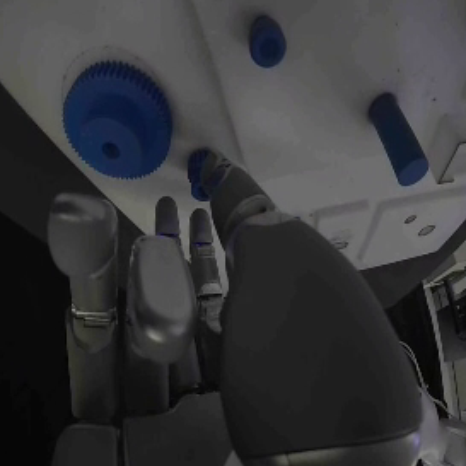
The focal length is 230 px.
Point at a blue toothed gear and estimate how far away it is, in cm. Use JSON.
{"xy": [118, 118], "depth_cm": 9.1}
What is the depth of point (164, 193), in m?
0.17
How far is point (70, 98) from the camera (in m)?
0.08
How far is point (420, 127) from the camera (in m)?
0.12
